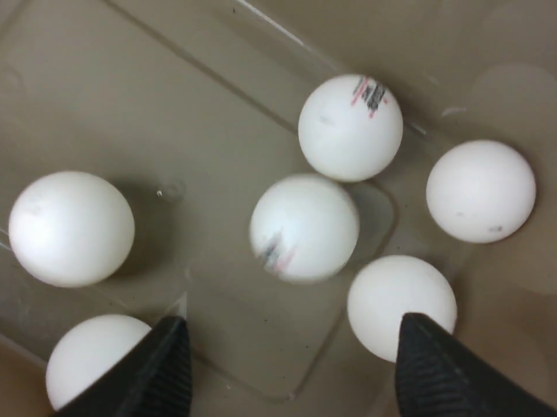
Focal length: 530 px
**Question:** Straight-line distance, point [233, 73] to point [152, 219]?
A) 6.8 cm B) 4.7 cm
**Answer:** A

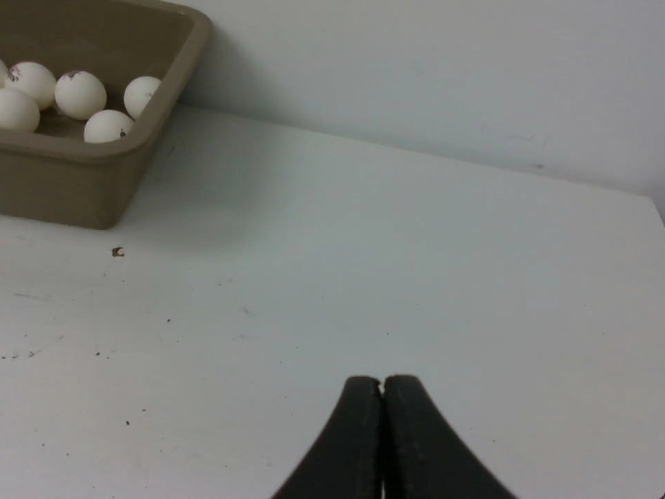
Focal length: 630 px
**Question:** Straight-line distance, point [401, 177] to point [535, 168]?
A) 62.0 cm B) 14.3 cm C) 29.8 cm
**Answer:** B

